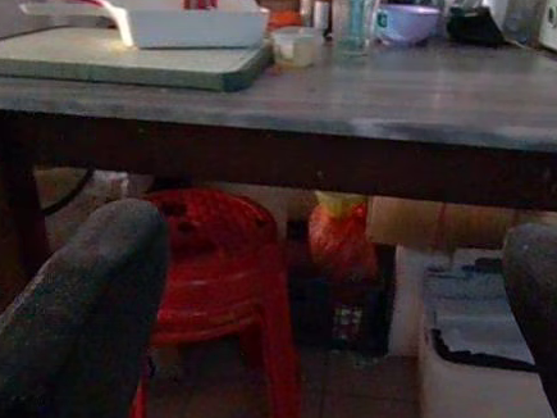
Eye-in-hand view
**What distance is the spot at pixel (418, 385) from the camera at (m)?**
It's roughly 1.071 metres from the lens.

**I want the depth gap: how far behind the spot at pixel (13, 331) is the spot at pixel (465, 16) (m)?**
0.899 metres behind.

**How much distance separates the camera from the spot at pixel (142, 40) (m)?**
Approximately 0.675 metres.

